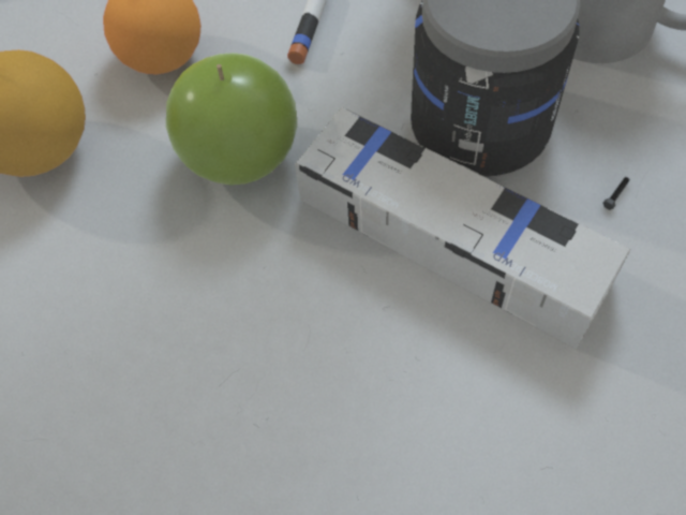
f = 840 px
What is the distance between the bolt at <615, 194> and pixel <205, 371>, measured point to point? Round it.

~25 cm.

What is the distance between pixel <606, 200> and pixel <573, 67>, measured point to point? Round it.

~10 cm.

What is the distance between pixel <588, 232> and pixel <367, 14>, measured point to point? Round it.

~23 cm.

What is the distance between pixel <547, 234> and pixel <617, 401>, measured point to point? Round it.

~9 cm.

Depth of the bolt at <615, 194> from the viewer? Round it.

~48 cm.

